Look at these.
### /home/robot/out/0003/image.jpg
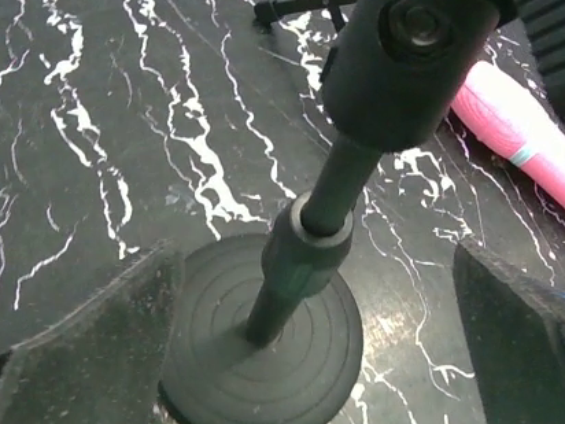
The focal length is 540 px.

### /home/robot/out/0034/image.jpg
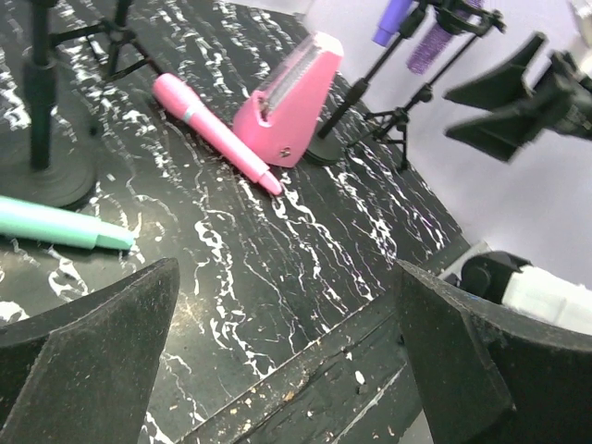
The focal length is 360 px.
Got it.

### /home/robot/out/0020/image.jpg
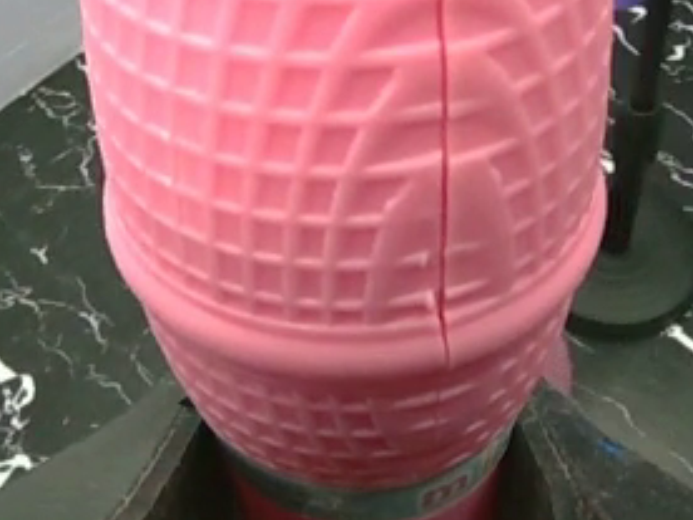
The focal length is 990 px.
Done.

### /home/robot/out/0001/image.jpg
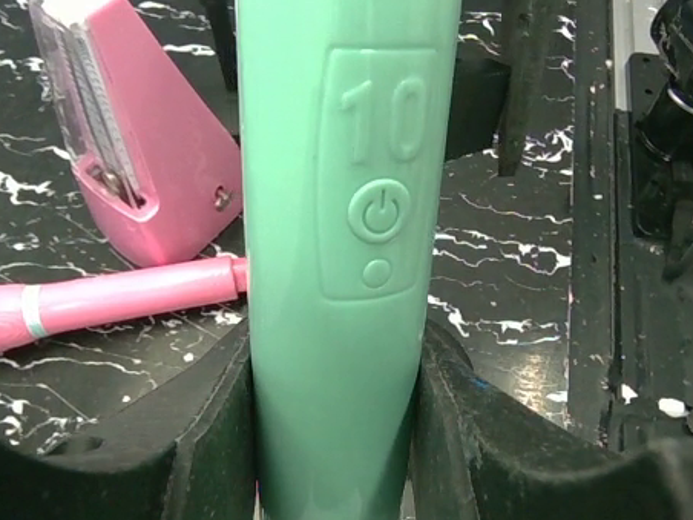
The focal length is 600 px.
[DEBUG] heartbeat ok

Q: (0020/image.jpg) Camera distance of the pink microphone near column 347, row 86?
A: 0.063 metres or so.
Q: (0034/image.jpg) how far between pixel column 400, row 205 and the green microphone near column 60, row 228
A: About 0.582 metres apart.
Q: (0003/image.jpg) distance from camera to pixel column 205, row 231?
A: Looks like 0.305 metres.
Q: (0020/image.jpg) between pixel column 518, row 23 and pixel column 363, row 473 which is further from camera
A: It would be pixel column 363, row 473.
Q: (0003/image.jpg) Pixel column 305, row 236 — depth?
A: Roughly 0.150 metres from the viewpoint.
